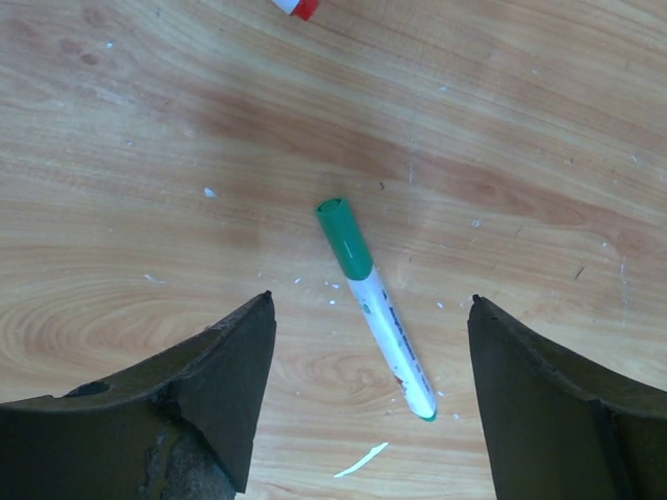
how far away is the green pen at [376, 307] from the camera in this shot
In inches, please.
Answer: Roughly 7.1 in.
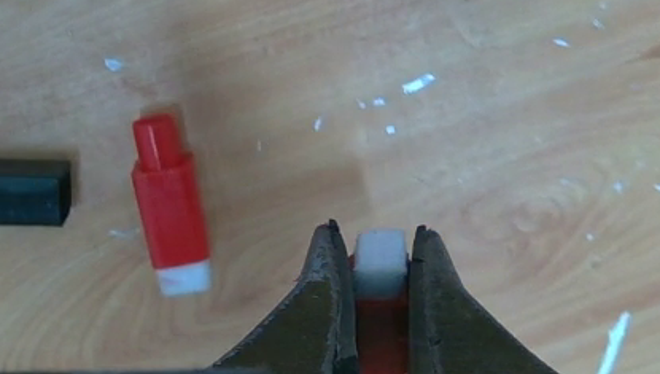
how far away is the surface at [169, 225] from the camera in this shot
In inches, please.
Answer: Roughly 6.2 in.
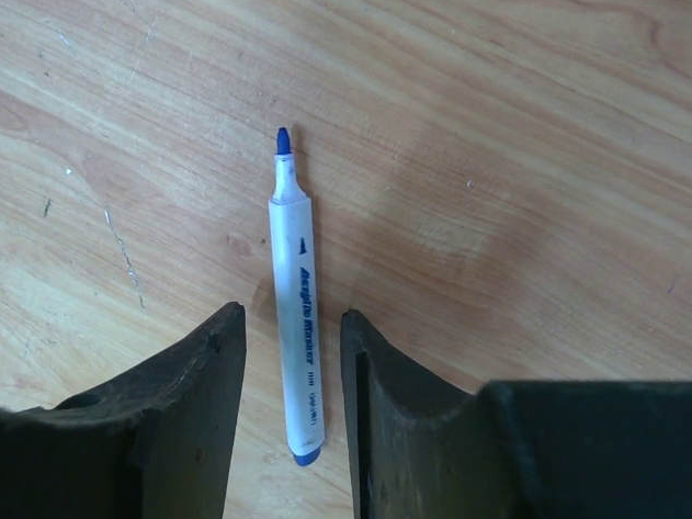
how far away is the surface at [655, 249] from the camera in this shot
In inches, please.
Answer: Roughly 5.2 in.
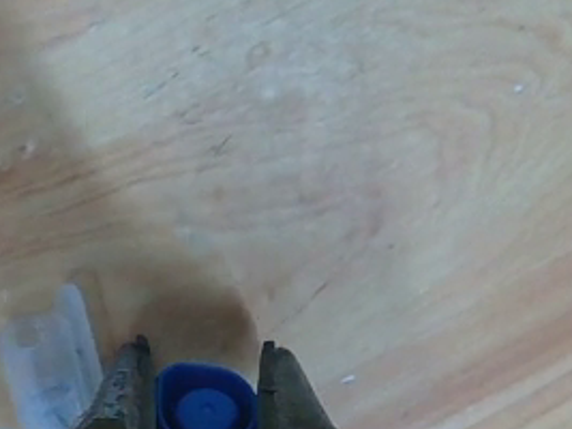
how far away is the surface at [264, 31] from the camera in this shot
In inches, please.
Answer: Roughly 5.4 in.
